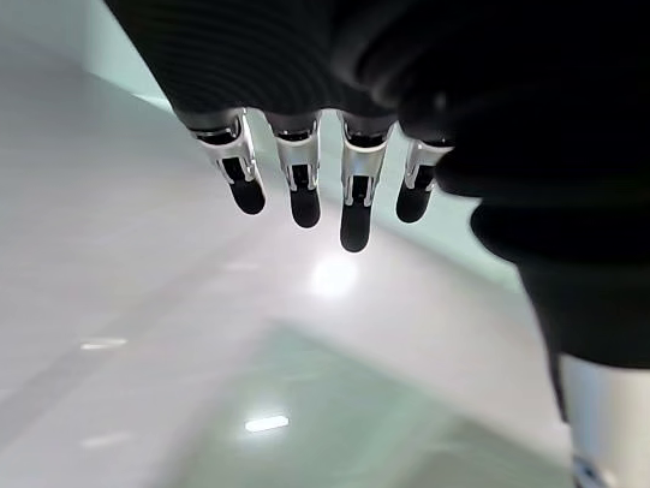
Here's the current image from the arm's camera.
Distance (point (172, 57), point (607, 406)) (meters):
0.131
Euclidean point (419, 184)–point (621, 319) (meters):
0.127
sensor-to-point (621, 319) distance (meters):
0.064
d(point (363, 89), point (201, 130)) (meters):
0.061
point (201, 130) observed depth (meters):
0.116
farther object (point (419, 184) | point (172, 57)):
point (419, 184)
